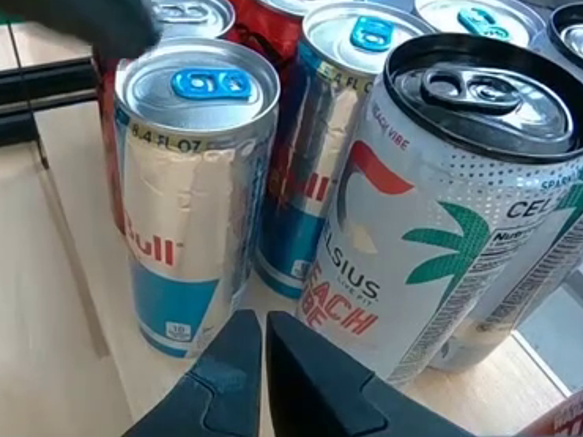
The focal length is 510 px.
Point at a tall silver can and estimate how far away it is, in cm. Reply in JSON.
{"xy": [481, 128], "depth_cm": 11.9}
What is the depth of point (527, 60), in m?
0.139
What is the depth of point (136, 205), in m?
0.172
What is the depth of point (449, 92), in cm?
12.8
